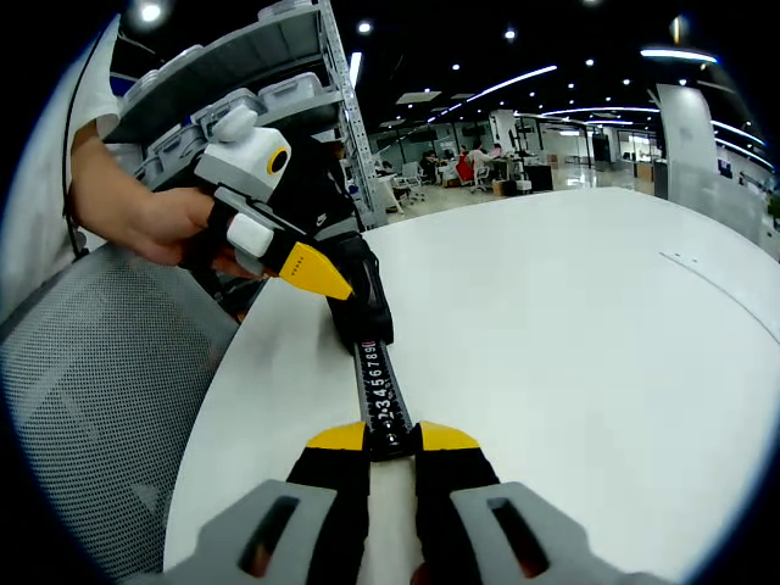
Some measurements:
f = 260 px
The real width of the tape measure is roughly 0.023 m.
From the lens, the tape measure is about 0.130 m away.
